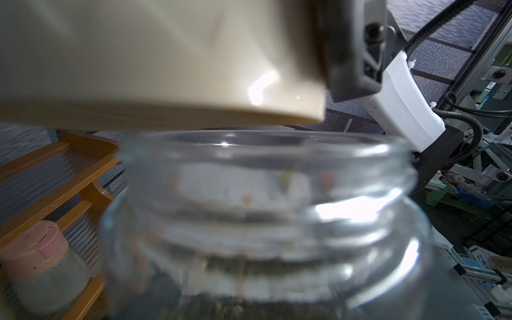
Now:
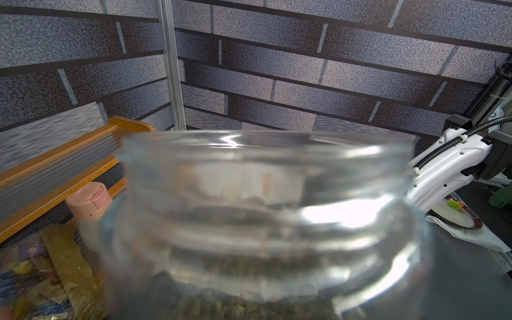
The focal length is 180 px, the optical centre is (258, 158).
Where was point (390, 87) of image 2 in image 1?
[360, 106]
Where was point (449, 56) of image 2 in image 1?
hidden
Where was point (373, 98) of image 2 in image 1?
[345, 115]
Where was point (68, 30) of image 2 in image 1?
out of view
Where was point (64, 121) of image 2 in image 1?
out of view
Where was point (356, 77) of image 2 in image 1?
[330, 95]
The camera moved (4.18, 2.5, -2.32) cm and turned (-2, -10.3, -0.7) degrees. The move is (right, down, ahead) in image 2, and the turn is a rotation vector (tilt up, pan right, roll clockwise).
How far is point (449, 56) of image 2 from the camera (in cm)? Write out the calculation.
In image 1: hidden, so can't triangulate
Depth by eye ~ 50.1 cm
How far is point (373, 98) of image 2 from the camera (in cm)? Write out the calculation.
In image 1: (345, 115)
Lens distortion: small
Corrected for the turn = (345, 115) rotated by (2, 10.3, 0.7) degrees = (391, 104)
Disparity in x = 391 - 373 = 18 px
Pixels from centre = 391 - 258 = 133 px
Depth = (focal length * move right - pixels from centre * move ahead) / disparity = (180 * 4.18 - 133 * (-2.32)) / 18 = (752.4 - (-308.56)) / 18 = 1060.96 / 18 = 58.9 cm
